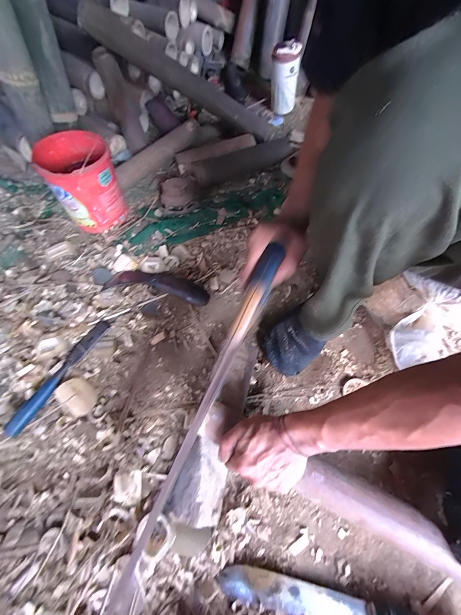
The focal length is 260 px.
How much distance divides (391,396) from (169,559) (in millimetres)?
382

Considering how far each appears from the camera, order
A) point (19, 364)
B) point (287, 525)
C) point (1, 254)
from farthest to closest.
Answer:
1. point (1, 254)
2. point (19, 364)
3. point (287, 525)

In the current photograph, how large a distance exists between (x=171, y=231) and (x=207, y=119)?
1.662 feet

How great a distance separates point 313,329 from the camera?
41.9cm

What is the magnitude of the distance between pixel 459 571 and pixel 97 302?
0.683 metres

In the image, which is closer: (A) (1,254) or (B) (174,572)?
(B) (174,572)

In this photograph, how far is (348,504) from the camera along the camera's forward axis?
0.343 m

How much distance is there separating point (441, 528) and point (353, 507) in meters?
0.124

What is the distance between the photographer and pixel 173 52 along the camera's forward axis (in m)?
0.744

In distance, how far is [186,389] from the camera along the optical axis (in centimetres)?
47.8

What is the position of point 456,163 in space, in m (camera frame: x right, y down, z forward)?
(0.111, -0.071, 0.127)

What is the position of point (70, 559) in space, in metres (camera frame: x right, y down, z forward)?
(-0.225, 0.355, 0.364)

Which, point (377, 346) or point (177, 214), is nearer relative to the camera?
point (377, 346)

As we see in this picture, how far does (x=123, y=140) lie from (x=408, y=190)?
0.803 metres

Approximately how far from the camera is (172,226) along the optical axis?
59.8cm

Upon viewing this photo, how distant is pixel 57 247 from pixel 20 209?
0.167 m

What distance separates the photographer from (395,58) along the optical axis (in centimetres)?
13.2

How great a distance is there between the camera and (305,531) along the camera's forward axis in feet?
1.264

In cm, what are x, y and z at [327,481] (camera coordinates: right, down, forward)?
(13.1, 23.7, 35.2)

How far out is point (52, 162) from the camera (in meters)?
0.544

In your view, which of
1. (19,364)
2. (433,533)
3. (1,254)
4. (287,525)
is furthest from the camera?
(1,254)

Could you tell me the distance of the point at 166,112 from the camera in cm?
80.5
